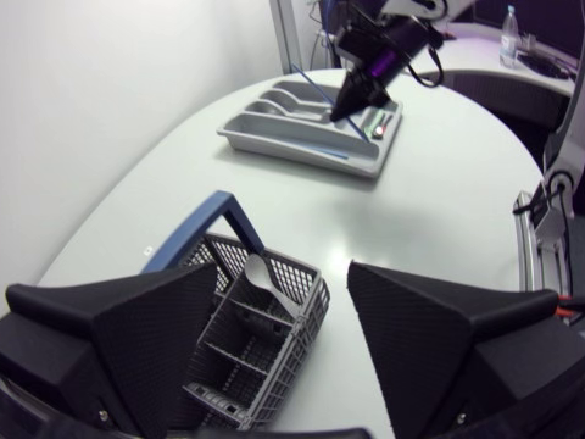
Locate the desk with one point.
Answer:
(453, 209)

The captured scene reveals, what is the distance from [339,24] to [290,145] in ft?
3.293

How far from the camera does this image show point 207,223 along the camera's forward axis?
19.1 cm

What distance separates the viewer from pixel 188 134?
70.4 centimetres

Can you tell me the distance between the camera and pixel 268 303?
1.018 feet

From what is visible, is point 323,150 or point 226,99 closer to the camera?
point 323,150

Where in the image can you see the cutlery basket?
(268, 354)

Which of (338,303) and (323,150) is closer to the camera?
(338,303)

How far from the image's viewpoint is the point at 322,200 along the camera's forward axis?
47.2 cm

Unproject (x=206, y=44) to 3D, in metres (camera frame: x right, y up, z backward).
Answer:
(-0.288, 0.587, -0.764)

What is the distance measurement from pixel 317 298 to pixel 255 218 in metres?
0.235

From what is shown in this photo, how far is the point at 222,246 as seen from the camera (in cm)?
31.3

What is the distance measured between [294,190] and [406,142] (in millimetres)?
272

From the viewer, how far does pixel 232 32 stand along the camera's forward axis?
0.844m

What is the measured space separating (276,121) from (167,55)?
43.0 centimetres

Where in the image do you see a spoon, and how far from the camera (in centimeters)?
(257, 271), 27.5 centimeters

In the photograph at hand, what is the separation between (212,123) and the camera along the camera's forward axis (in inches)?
28.31

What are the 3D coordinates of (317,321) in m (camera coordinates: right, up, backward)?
(0.028, -0.114, -0.294)

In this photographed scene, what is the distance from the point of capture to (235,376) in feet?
0.970

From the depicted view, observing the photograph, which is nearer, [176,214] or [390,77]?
[390,77]
